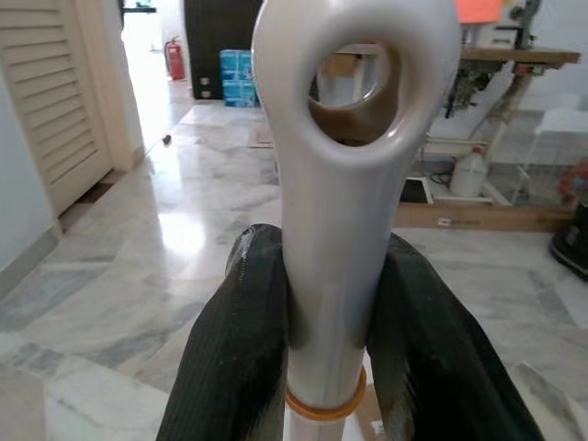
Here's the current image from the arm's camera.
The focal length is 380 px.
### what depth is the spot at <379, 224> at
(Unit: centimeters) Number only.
6.7

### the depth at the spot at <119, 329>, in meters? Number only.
1.051

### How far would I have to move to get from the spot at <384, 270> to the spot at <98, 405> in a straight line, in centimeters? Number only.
100.8

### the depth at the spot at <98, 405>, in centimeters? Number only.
86.0

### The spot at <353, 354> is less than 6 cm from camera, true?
No

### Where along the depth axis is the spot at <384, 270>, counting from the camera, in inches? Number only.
3.1

